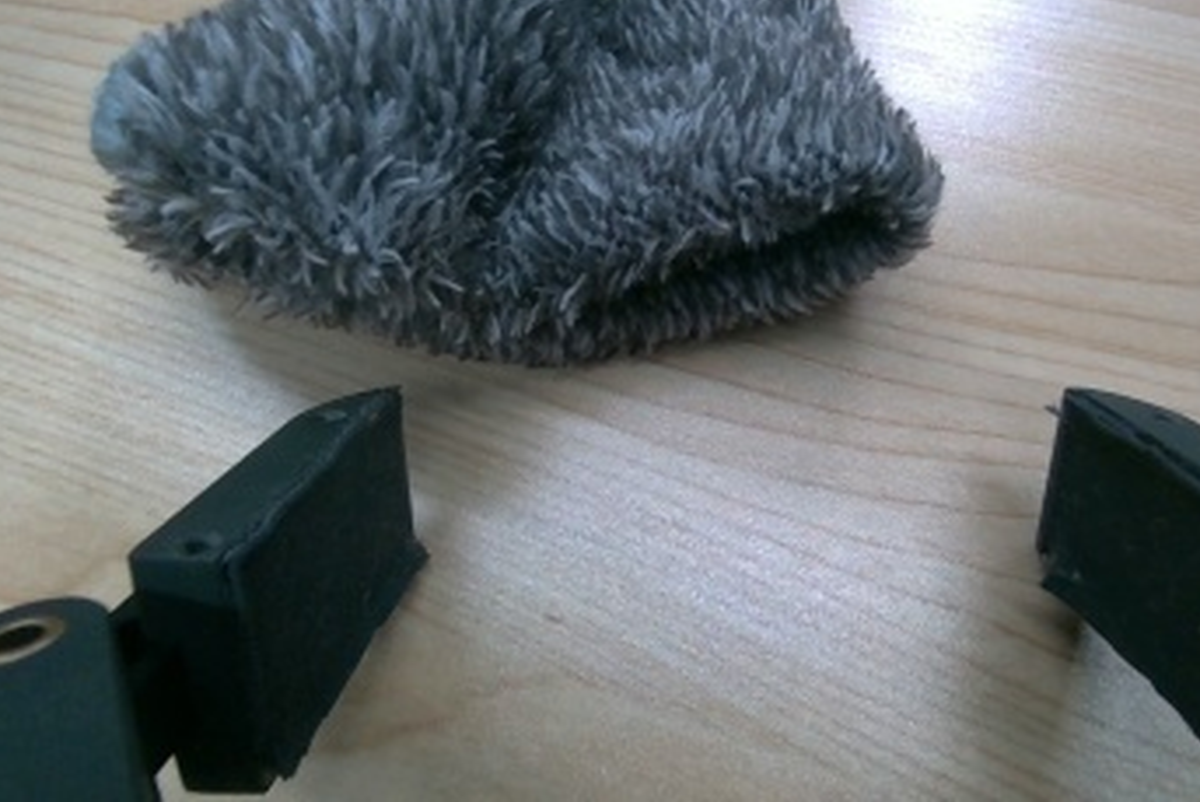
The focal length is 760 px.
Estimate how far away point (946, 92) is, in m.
0.14
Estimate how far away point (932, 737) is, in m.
0.09
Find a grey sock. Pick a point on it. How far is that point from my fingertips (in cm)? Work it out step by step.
Where the fingertips would meet: at (723, 425), depth ~ 11.2 cm
Grey sock: at (519, 155), depth ~ 10.1 cm
Ahead = object depth - fingertip depth = 10.1 - 11.2 = -1.1 cm
Right of the fingertips ~ -2.8 cm
Down from the fingertips ~ -3.6 cm
Distance = sqrt(ahead**2 + right**2 + down**2) = sqrt((-1.1)**2 + (-2.8)**2 + (-3.6)**2) = 4.7 cm
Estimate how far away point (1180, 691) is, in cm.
6.7
